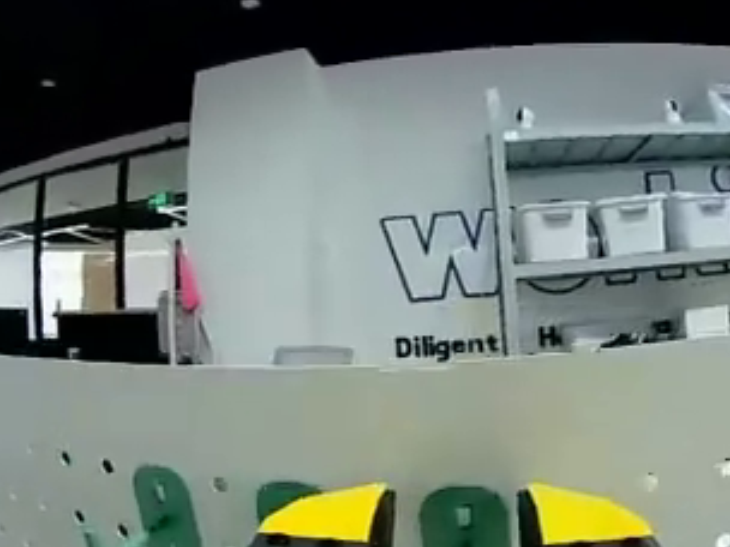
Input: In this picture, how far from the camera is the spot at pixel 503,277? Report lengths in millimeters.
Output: 1984 millimeters.
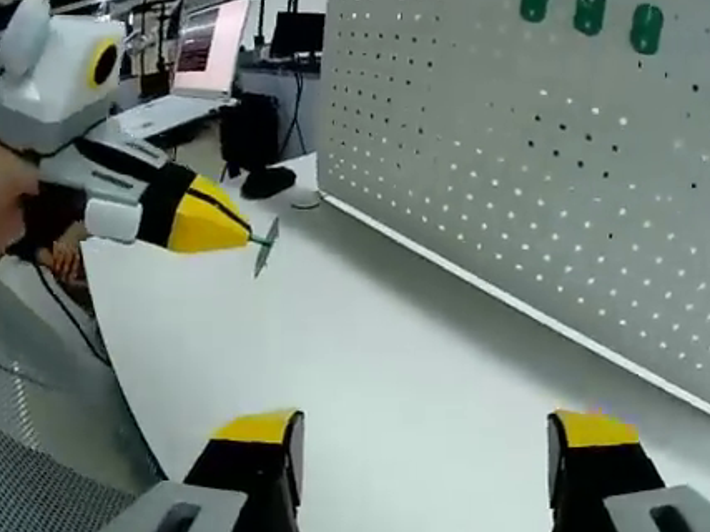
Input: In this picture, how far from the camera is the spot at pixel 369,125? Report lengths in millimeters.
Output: 421 millimeters.
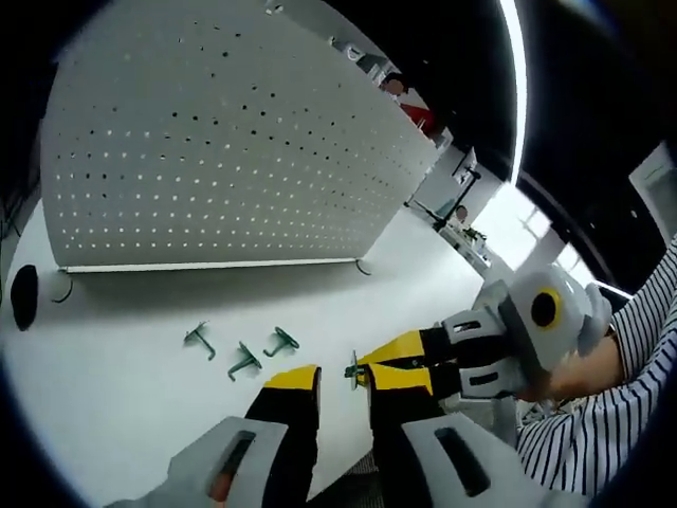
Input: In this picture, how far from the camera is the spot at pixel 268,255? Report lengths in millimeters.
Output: 406 millimeters.
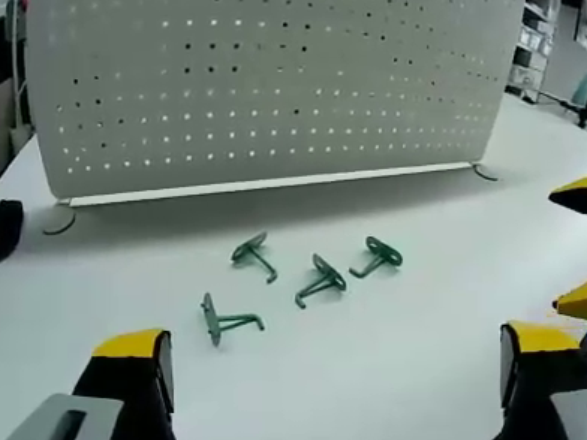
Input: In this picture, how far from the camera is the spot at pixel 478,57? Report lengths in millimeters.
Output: 389 millimeters.
